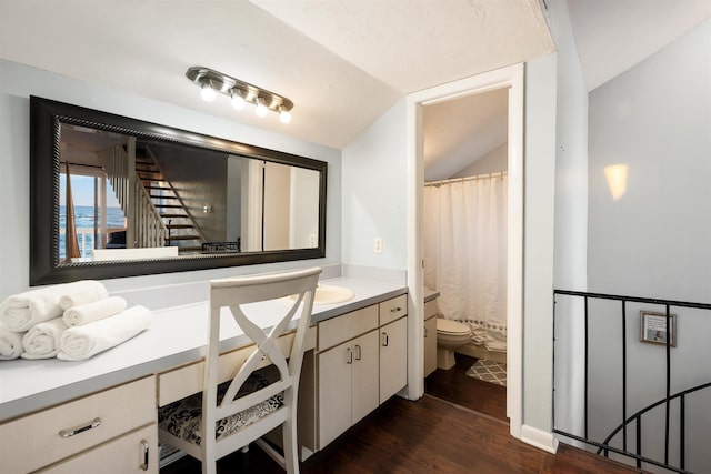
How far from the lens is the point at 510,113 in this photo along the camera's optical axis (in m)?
1.76

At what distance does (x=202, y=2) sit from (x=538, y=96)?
1.63 meters

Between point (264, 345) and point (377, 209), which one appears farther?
point (377, 209)

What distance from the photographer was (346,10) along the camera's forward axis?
4.33ft

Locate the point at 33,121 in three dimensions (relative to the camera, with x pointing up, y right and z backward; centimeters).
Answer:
(43, -120, -117)

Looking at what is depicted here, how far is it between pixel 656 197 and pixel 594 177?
1.50 ft

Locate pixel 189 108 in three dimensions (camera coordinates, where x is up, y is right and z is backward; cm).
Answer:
(67, -86, -163)

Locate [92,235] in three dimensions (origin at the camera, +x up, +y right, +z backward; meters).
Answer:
(0.00, -1.11, -1.33)

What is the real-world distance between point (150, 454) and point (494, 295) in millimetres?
2849

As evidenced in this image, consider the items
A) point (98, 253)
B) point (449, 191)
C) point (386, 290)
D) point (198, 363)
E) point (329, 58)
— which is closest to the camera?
point (198, 363)

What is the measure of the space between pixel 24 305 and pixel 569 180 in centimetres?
260

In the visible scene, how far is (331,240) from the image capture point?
8.04 feet

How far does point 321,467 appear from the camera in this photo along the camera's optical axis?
5.05ft

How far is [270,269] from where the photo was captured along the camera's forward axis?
80.7 inches

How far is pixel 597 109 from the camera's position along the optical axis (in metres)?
2.83

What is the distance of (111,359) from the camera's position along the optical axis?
3.09ft

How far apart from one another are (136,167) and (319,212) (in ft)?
3.85

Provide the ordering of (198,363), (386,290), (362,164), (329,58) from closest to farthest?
1. (198,363)
2. (329,58)
3. (386,290)
4. (362,164)

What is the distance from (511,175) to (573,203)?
78 cm

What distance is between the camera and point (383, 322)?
1.93 meters

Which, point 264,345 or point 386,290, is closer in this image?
point 264,345

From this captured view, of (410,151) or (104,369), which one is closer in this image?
(104,369)

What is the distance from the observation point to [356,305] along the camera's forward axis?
1710 millimetres
